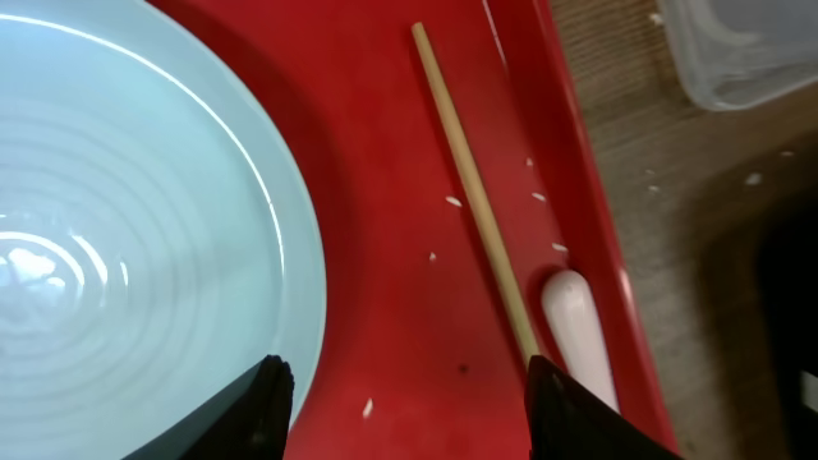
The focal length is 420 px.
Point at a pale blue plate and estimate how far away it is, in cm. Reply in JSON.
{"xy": [128, 230], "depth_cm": 13.3}
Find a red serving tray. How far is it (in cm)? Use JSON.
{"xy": [396, 256], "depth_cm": 15.7}
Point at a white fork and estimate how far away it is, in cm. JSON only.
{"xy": [582, 332], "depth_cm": 17.3}
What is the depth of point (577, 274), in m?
0.17
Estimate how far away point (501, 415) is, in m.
0.18
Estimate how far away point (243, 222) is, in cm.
14.0
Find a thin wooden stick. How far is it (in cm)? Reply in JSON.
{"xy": [473, 205], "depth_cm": 15.9}
